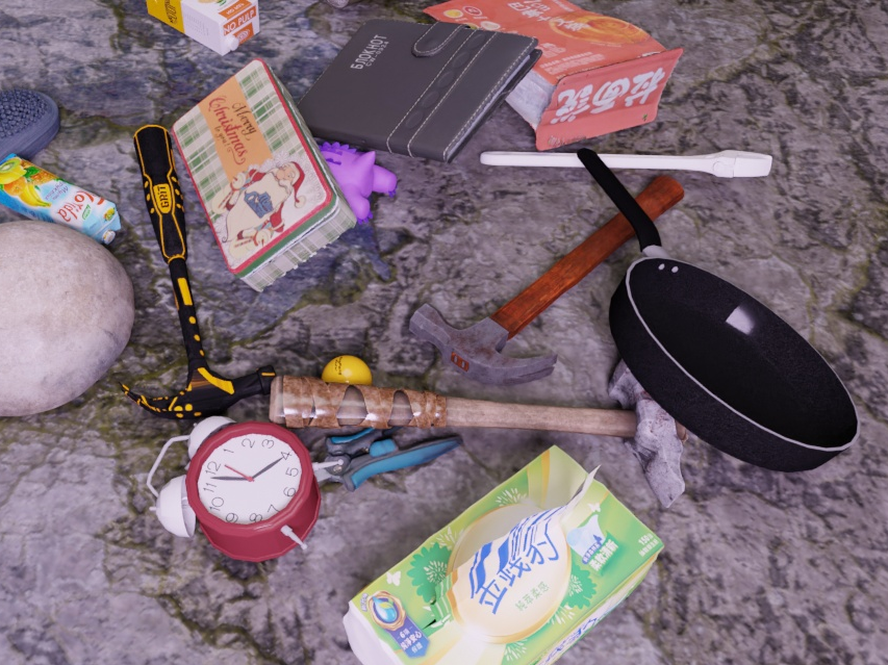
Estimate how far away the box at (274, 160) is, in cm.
85.2
